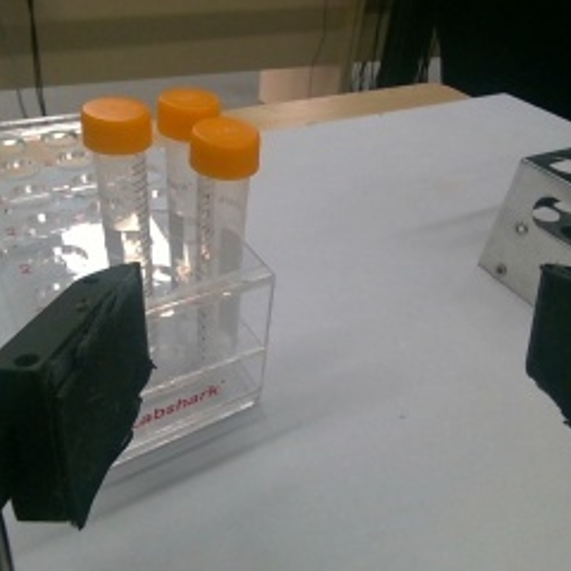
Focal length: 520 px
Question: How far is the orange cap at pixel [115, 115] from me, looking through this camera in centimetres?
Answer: 15.4

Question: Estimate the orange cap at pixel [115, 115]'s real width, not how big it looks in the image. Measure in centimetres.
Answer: 2.0

